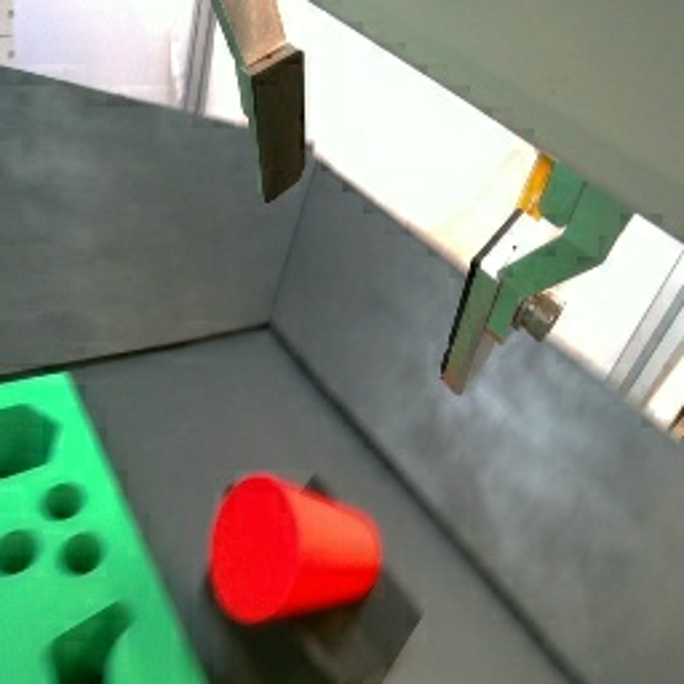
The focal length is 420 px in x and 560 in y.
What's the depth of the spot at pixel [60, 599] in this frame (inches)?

8.4 in.

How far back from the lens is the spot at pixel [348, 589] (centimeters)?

26.3 cm.

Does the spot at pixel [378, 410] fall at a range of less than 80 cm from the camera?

Yes.

